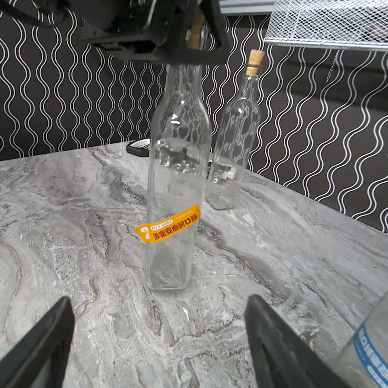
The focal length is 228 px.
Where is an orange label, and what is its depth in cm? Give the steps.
Pixel: (168, 223)
Edge pixels: (139, 237), (201, 214)
Apparent size = √((201 - 139)² + (237 - 214)²) = 66 px
True size ≈ 7.3 cm
Depth = focal length × true size / apparent size = 228 × 7.3 / 66 = 25.2 cm
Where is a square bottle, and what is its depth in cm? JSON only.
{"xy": [177, 178], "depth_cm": 21.6}
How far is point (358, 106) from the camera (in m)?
0.507
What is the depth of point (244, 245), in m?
0.392
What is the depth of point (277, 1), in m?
0.472
